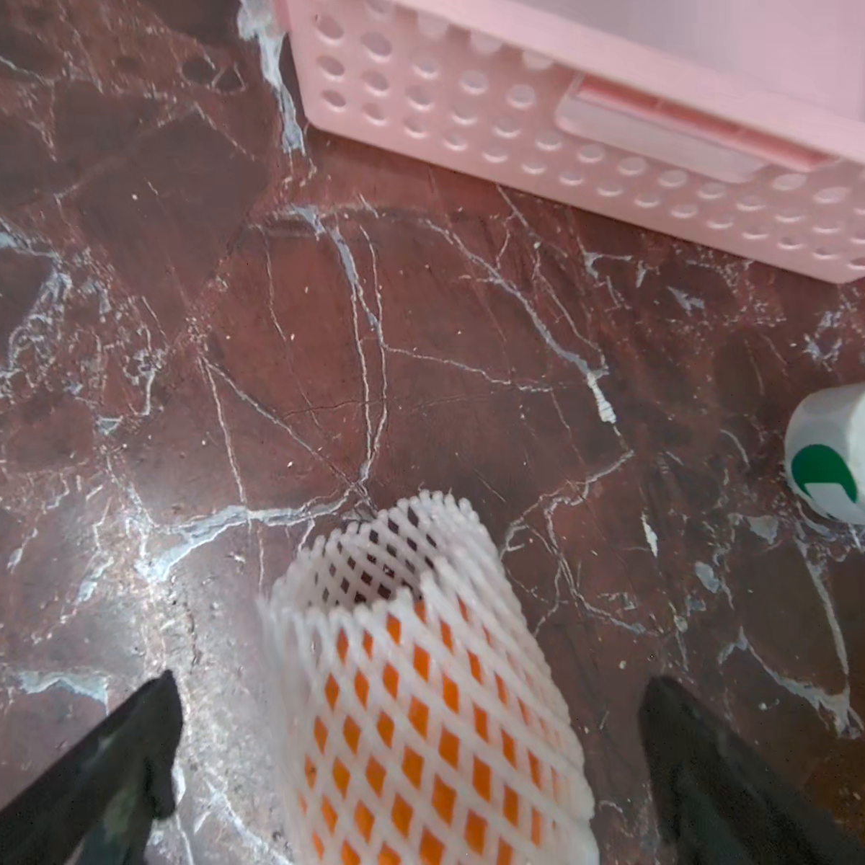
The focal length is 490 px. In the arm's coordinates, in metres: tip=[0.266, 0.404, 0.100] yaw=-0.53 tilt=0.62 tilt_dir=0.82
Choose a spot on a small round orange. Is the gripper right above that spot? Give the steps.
Small round orange: pixel (406, 764)
Spot straight below the gripper: (402, 680)
Gap right in the image ≈ 0.001 m
Gap up in the image ≈ -0.016 m
Image right, in the arm's axes = (cos(yaw), sin(yaw)) = (cos(-0.53), sin(-0.53)) = (0.863, -0.506)
Image up, in the arm's axes = (-sin(yaw), cos(yaw)) = (0.506, 0.863)
Move = gap right × image right + gap up × image up = 0.001 × (0.863, -0.506) + (-0.016) × (0.506, 0.863) = (-0.007, -0.014) m
Target = tip + move = (0.266, 0.404) + (-0.007, -0.014) = (0.259, 0.390) m
Distance to move = √((-0.007)² + (-0.014)²) = 0.016 m
Lined up (within 0.02 m)? 0.016 < 0.02, so yes
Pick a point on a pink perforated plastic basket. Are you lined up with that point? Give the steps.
Pink perforated plastic basket: pixel (626, 188)
Spot straight below the gripper: (402, 680)
Gap right in the image ≈ 0.087 m
Gap up in the image ≈ 0.141 m
Image right, in the arm's axes = (cos(yaw), sin(yaw)) = (cos(-0.53), sin(-0.53)) = (0.863, -0.506)
Image up, in the arm's axes = (-sin(yaw), cos(yaw)) = (0.506, 0.863)
Move = gap right × image right + gap up × image up = 0.087 × (0.863, -0.506) + 0.141 × (0.506, 0.863) = (0.146, 0.078) m
Target = tip + move = (0.266, 0.404) + (0.146, 0.078) = (0.412, 0.482) m
Distance to move = √(0.146² + 0.078²) = 0.166 m
Lined up (within 0.02 m)? 0.166 ≥ 0.02, so no
